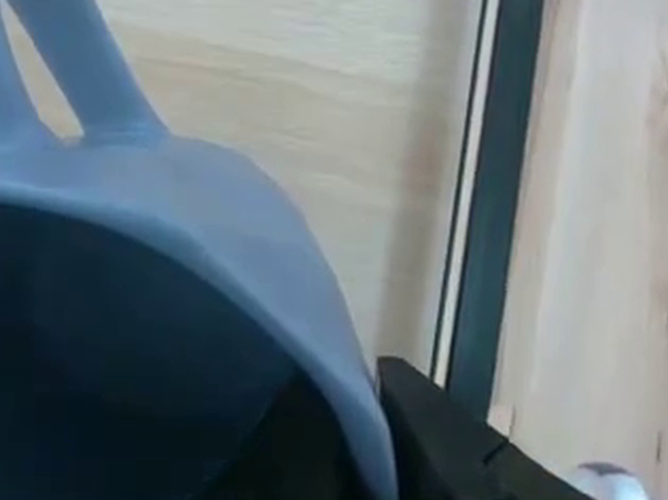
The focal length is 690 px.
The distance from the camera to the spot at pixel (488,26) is 202mm.
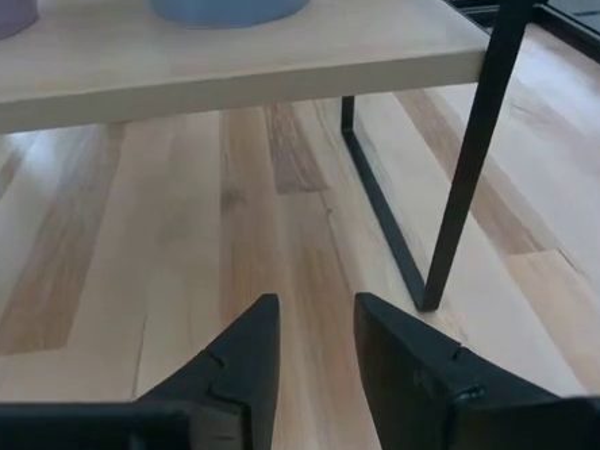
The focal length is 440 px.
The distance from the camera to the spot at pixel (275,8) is 182mm.
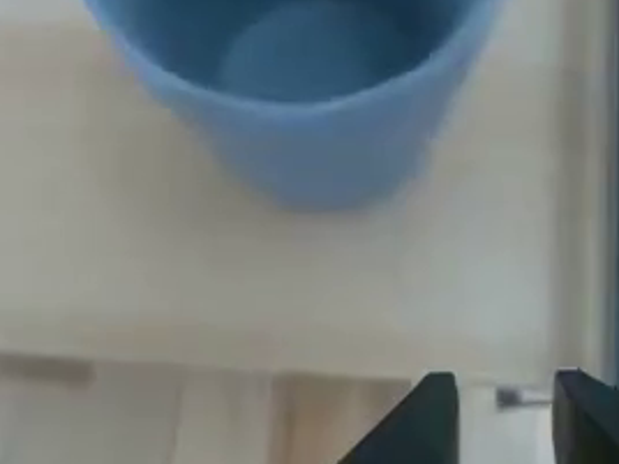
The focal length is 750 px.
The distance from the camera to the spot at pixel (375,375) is 225mm.
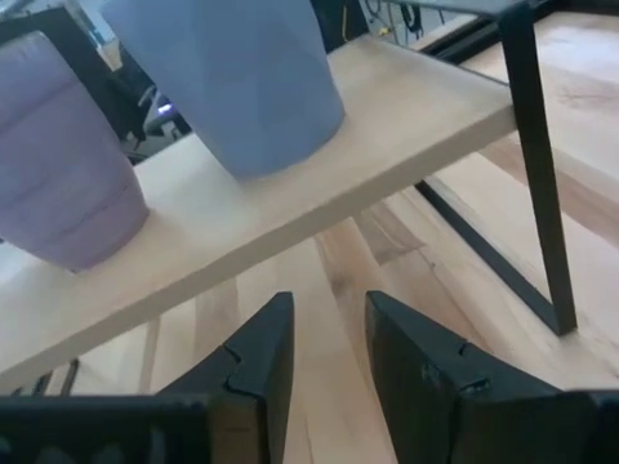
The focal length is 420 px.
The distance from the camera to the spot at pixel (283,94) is 188mm.
